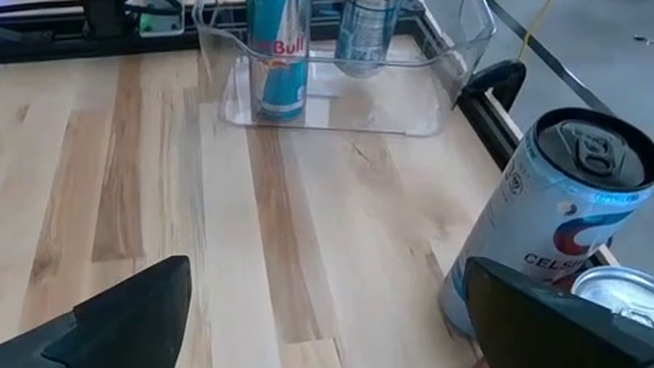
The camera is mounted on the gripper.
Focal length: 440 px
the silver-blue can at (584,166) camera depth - 19 centimetres
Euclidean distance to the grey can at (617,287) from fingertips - 16 centimetres
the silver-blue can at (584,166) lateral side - Right
